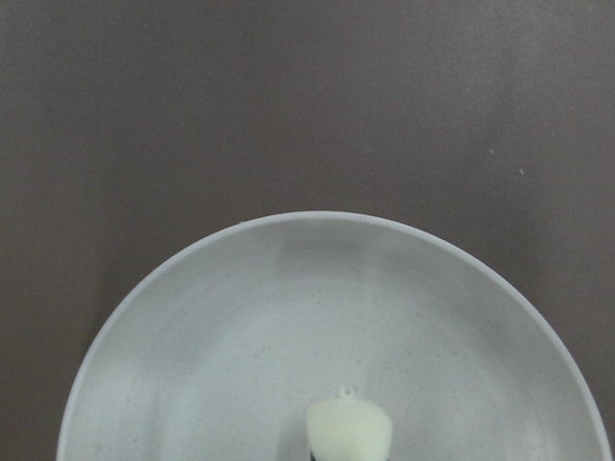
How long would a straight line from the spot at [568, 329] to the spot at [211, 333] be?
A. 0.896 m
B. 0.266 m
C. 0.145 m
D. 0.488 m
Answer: C. 0.145 m
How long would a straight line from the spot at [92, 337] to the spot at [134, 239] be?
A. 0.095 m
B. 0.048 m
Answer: B. 0.048 m
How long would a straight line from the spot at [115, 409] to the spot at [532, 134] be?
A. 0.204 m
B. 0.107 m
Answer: A. 0.204 m
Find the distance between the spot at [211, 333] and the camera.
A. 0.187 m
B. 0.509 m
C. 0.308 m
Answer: A. 0.187 m
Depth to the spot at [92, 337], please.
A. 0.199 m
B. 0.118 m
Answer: A. 0.199 m
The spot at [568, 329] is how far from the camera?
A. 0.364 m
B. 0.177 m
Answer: B. 0.177 m
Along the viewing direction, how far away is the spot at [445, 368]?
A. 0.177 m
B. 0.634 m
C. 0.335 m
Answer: A. 0.177 m
